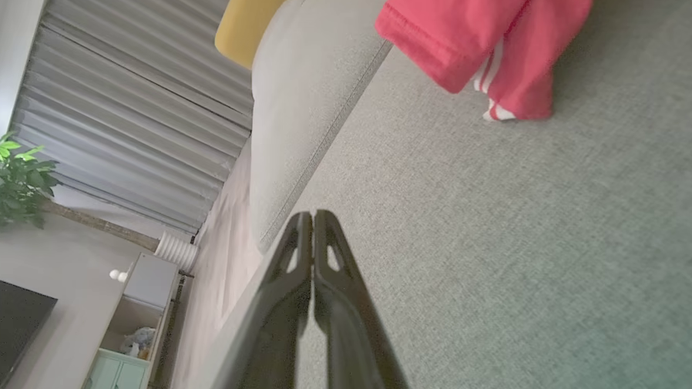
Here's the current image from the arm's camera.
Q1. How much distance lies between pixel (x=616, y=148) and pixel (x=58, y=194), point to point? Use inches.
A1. Approx. 172.9 in.

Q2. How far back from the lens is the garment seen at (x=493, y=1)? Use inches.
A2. Approx. 6.8 in.

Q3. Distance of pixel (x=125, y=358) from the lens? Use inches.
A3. Approx. 85.3 in.

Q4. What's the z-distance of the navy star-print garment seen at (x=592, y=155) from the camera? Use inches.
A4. There isn't a navy star-print garment in this view.

